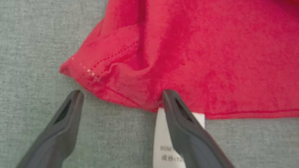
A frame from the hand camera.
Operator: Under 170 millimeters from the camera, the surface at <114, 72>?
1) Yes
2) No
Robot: 1
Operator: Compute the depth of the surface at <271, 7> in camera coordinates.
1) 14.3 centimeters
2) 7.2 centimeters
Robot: 1
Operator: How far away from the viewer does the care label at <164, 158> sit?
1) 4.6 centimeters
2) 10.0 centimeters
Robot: 2
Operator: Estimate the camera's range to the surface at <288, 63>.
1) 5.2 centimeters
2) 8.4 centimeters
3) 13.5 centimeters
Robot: 3
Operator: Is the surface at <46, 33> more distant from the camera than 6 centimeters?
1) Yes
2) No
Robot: 1
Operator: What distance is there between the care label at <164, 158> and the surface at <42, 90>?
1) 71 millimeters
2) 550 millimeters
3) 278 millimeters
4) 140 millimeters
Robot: 1
